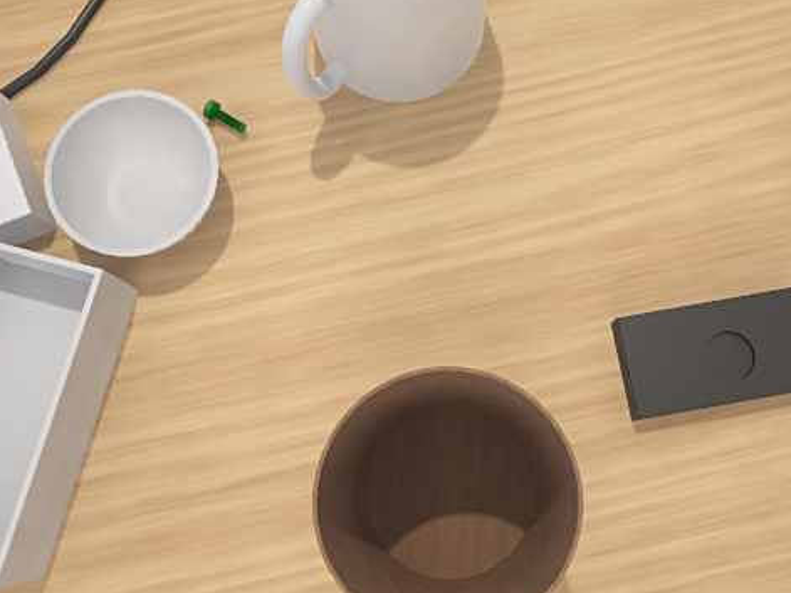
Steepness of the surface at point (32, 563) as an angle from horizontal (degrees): 90
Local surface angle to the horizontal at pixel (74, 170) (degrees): 60
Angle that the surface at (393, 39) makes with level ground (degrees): 89
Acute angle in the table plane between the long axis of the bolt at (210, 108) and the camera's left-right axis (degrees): 32
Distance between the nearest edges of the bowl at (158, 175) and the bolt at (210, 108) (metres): 0.013
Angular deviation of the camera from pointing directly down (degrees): 15
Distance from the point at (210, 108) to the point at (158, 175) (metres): 0.041
